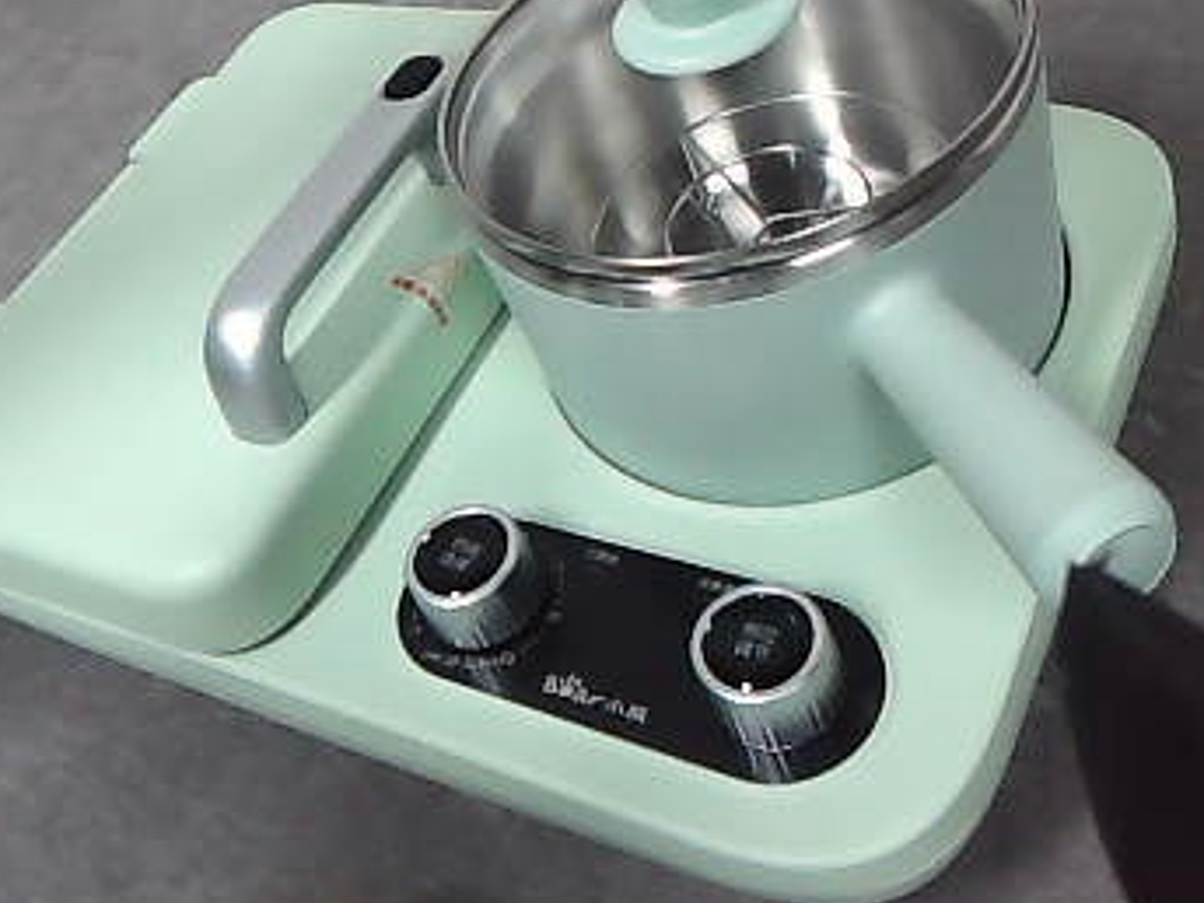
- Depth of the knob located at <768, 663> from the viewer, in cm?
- Around 36.4 centimetres.
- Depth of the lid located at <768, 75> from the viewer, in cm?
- Around 41.5 centimetres.
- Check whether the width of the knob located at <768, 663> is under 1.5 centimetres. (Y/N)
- N
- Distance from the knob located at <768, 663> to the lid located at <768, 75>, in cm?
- I'd say 15.0 centimetres.
